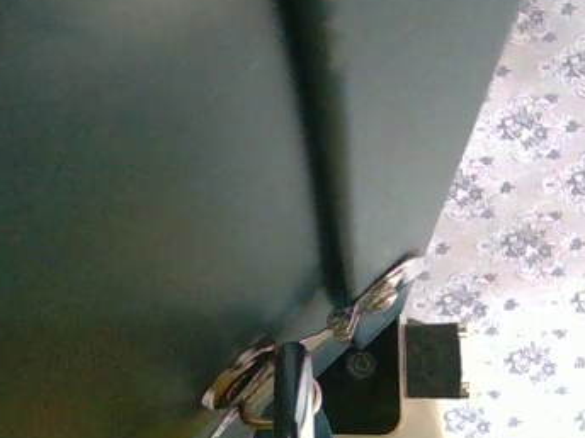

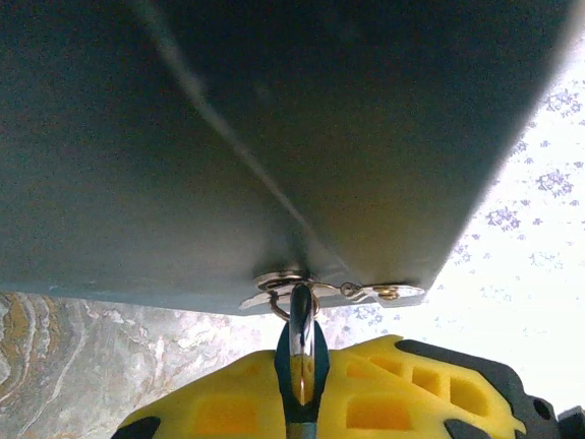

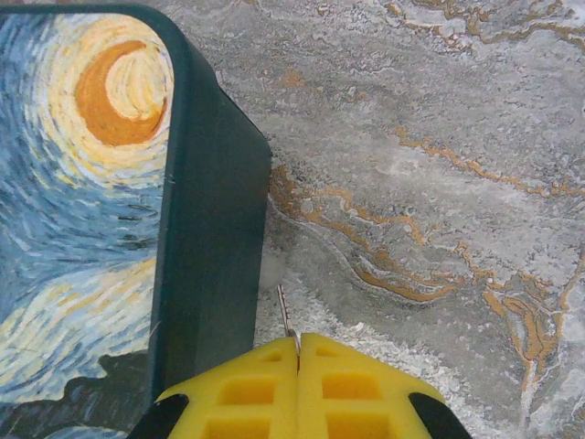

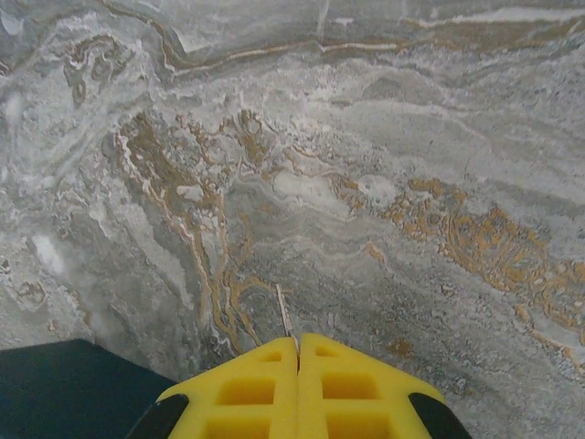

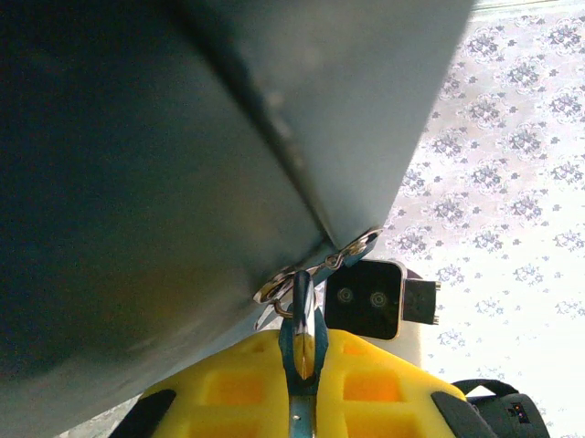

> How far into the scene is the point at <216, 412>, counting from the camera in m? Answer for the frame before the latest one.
0.059 meters
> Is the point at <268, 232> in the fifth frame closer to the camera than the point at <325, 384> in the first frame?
Yes
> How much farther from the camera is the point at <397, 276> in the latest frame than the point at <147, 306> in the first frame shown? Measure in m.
0.124 meters
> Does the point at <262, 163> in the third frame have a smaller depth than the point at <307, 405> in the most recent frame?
No
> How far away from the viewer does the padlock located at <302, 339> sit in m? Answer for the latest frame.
0.076 meters
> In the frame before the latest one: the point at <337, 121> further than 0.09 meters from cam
Yes
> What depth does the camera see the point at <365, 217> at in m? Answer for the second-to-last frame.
0.154 meters
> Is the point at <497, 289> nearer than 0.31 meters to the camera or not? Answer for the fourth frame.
Yes
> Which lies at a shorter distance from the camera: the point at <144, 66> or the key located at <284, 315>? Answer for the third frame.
The point at <144, 66>
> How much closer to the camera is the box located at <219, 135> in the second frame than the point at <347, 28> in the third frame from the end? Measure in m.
0.095 meters
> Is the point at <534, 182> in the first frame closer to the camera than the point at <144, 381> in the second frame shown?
No
